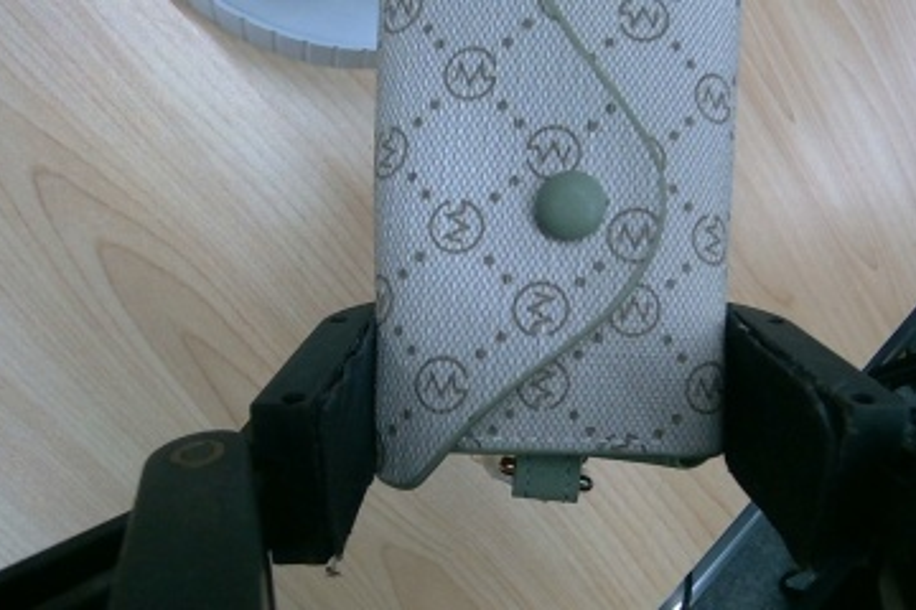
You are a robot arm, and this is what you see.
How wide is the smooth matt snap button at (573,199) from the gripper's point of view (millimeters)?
roughly 10 millimeters
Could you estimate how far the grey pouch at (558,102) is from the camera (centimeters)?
roughly 8 centimeters
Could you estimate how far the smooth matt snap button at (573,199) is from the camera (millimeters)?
roughly 81 millimeters
